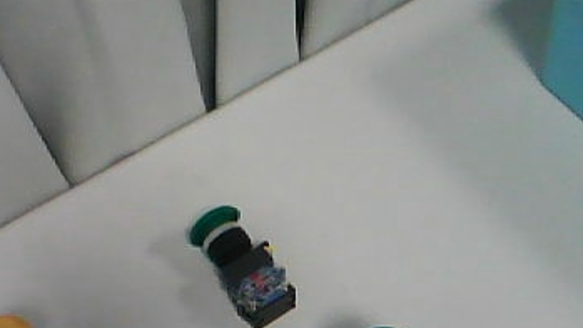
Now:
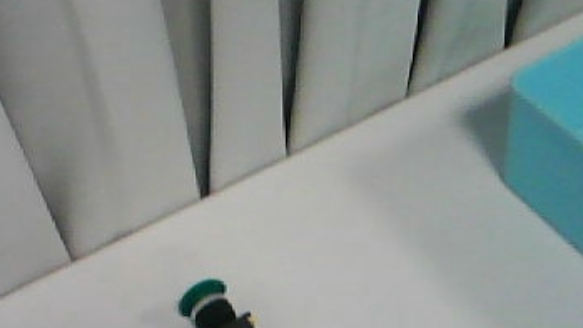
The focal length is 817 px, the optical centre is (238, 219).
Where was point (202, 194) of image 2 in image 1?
[209, 107]
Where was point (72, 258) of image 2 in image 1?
[70, 184]
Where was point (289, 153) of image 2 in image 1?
[304, 56]
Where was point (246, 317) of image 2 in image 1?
[263, 246]
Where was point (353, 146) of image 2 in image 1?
[373, 47]
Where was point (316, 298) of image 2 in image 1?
[338, 221]
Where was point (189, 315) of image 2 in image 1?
[201, 245]
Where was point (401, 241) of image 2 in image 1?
[429, 154]
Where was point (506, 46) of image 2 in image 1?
out of view
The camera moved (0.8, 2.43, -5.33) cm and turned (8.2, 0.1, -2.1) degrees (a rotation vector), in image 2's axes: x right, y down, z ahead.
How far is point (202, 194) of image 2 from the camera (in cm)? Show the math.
Match in image 1: (209, 107)
Lens distortion: small
With the camera's turn undone = (209, 107) rotated by (-8.2, -0.1, 2.1) degrees = (210, 224)
Parallax in y = 224 − 194 = 30 px
Pixels from centre = 224 − 219 = 5 px
Depth = (focal length × move down − pixels from centre × move ahead) ÷ parallax = (817 × 2.43 − 5 × (-5.33)) ÷ 30 = (1985.31 − (-26.65)) ÷ 30 = 2011.96 ÷ 30 = 67.1 cm
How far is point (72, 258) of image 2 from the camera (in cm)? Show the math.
Match in image 1: (70, 184)
Lens distortion: small
With the camera's turn undone = (70, 184) rotated by (-8.2, -0.1, 2.1) degrees = (67, 295)
Parallax in y = 295 − 258 = 37 px
Pixels from centre = 295 − 219 = 76 px
Depth = (focal length × move down − pixels from centre × move ahead) ÷ parallax = (817 × 2.43 − 76 × (-5.33)) ÷ 37 = (1985.31 − (-405.08)) ÷ 37 = 2390.39 ÷ 37 = 64.6 cm
